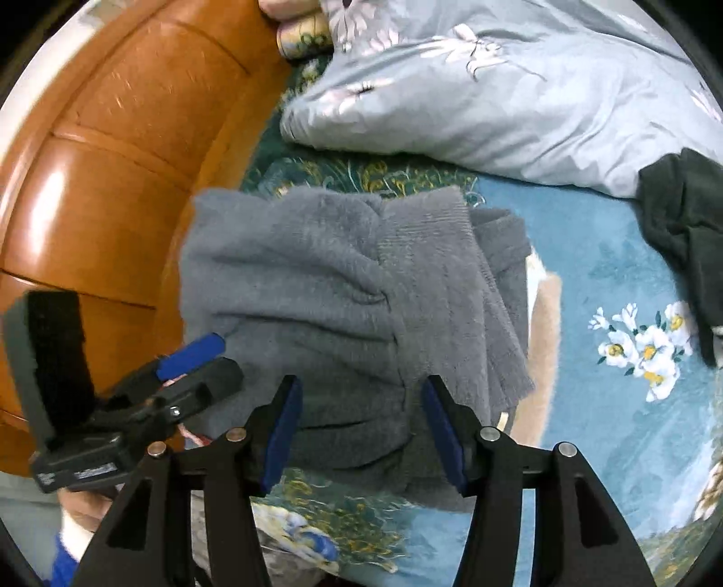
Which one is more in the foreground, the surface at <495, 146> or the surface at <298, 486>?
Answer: surface at <495, 146>
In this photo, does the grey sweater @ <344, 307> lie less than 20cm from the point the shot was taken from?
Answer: yes
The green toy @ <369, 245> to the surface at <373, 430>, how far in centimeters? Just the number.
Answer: no green toy in view
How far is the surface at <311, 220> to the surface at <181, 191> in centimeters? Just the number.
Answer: 54.7
